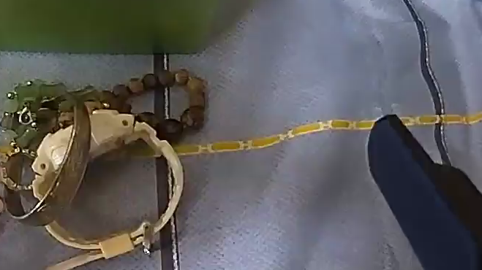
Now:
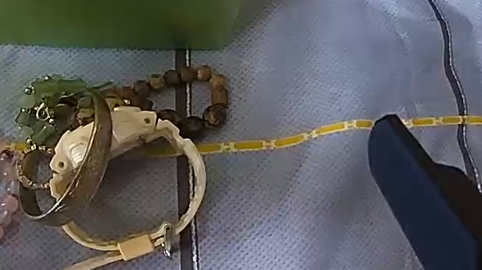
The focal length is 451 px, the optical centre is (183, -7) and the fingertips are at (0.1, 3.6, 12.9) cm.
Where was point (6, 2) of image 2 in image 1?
out of view
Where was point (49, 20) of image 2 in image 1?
[30, 27]
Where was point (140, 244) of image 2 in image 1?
[120, 242]
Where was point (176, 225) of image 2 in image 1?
[155, 224]
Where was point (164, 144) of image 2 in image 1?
[142, 145]
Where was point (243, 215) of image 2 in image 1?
[222, 214]
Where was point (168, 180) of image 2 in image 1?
[147, 180]
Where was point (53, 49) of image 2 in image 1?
[34, 54]
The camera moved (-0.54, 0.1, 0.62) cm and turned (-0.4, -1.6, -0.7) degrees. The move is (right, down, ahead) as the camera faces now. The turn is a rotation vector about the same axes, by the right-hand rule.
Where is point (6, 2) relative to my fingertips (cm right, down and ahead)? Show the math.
Match in image 1: out of view, so can't triangulate
Estimated depth: about 18.8 cm
Right of the camera: about -7.8 cm
Down from the camera: about 0.4 cm
Offset = (right, down, depth) - fingertips = (-7.8, 0.4, 18.8) - (0.1, 3.6, 12.9) = (-7.9, -3.2, 5.9) cm
If I closed now, would that point be between the fingertips? no
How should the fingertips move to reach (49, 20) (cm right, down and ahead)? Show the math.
Match in image 1: (30, 27)
Lens distortion: small
Corrected for the turn = (30, 27) rotated by (0.4, 1.6, 0.7) degrees = (44, 22)
Disparity in x = 44 - 49 = -5 px, too small to triangulate
Estimated depth: about 20.2 cm
Right of the camera: about -6.2 cm
Down from the camera: about 1.3 cm
Offset = (right, down, depth) - fingertips = (-6.2, 1.3, 20.2) - (0.1, 3.6, 12.9) = (-6.3, -2.3, 7.3) cm
If I closed now, would that point be between the fingertips? no
